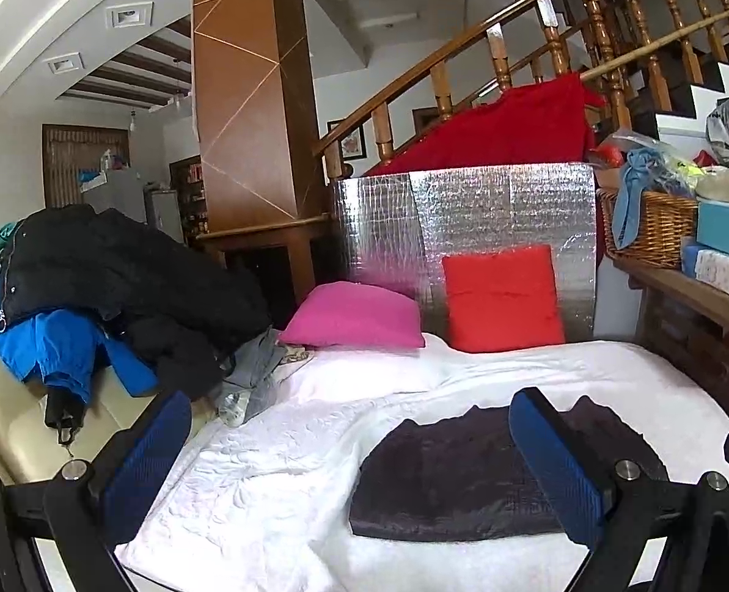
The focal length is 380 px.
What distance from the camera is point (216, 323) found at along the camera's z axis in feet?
2.883

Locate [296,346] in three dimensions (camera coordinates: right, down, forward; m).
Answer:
(-0.192, 0.145, 1.049)

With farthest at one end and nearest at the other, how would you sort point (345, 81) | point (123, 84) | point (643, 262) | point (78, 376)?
point (345, 81), point (123, 84), point (643, 262), point (78, 376)

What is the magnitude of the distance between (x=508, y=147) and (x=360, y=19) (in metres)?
3.256

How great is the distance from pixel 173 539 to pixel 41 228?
27.47 inches

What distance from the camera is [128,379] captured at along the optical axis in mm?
687

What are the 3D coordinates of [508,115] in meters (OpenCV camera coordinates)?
(0.524, -0.640, 1.167)

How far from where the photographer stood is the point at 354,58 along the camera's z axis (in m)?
3.884

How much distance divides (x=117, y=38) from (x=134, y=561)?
11.531 ft

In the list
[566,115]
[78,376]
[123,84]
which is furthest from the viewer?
[123,84]

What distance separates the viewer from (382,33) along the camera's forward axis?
3.674 m

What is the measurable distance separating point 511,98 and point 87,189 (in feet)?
14.229

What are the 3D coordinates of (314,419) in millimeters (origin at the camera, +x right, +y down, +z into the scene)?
(-118, 297, 860)

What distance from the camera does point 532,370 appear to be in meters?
0.935

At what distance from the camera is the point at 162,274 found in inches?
30.66

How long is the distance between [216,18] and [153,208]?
381.1 centimetres

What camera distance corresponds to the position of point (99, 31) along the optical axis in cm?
185.2

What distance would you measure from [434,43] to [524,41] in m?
1.349

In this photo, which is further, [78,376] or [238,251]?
[238,251]

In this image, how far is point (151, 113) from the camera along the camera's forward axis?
426.0 cm

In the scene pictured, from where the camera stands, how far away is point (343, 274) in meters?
1.459

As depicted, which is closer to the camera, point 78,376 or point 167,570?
point 167,570

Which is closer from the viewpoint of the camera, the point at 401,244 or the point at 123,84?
the point at 401,244
